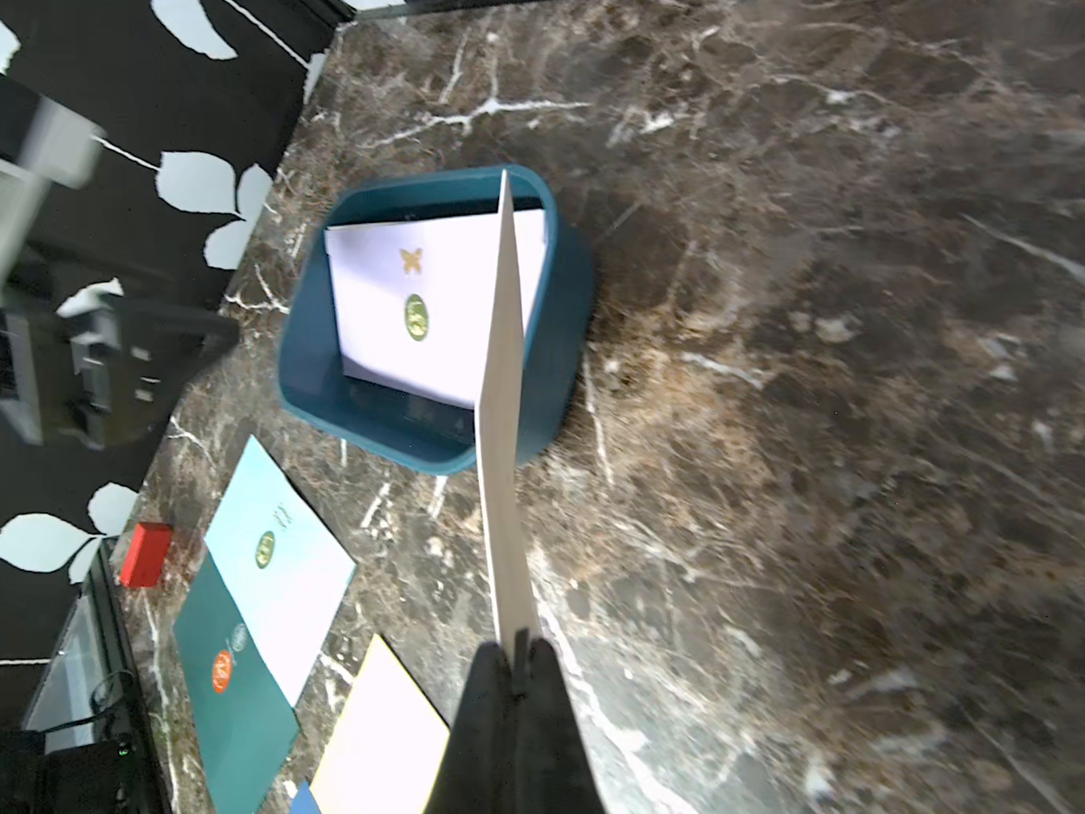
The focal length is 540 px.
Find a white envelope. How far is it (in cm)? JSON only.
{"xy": [410, 271], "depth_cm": 35.6}
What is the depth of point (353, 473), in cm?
42.5
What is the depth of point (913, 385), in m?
0.217
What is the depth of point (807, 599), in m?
0.221
